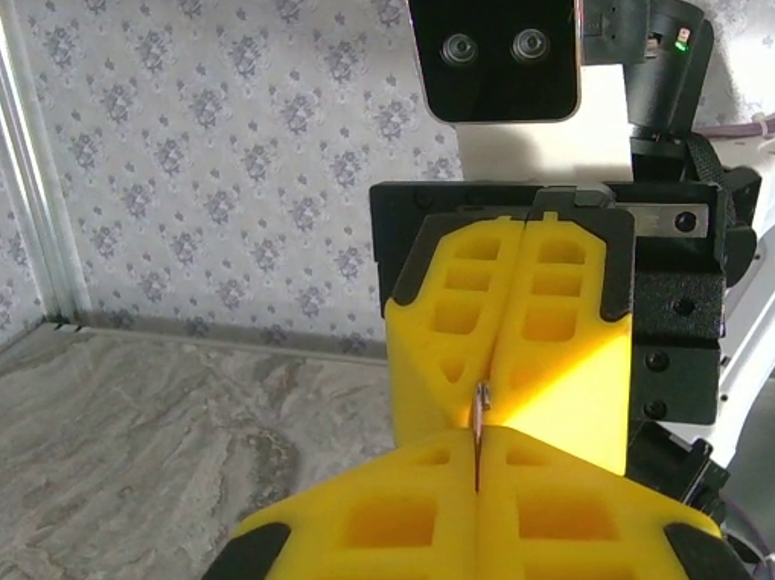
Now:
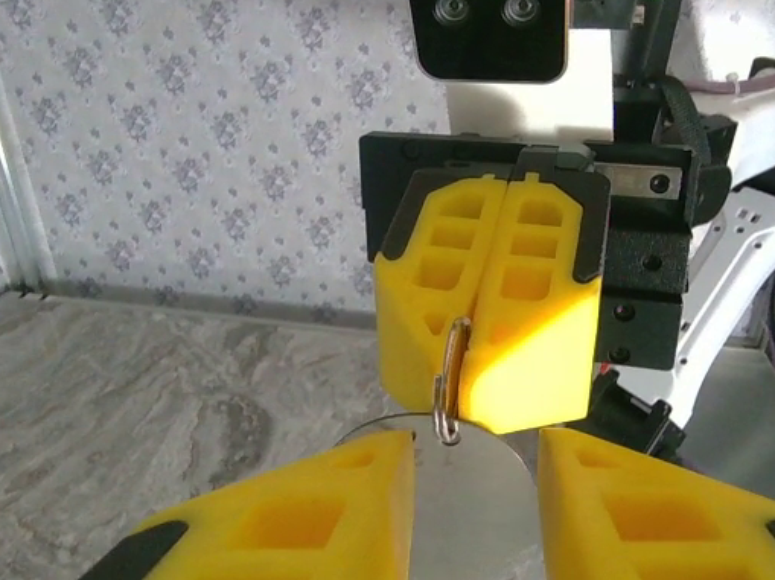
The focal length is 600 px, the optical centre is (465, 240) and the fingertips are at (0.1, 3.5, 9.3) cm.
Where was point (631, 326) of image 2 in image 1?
[665, 376]
